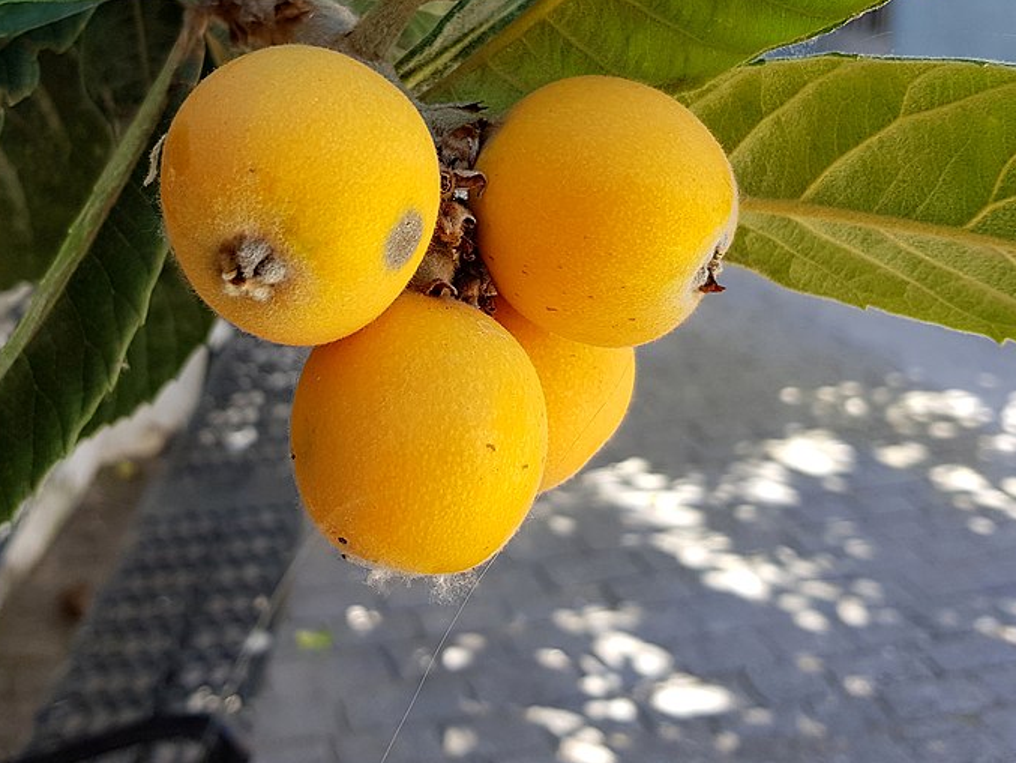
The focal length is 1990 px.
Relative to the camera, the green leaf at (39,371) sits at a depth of 34.3 centimetres.
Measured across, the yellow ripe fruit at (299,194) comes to 4.0 centimetres.
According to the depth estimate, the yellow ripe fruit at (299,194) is 26.0 centimetres from the camera.
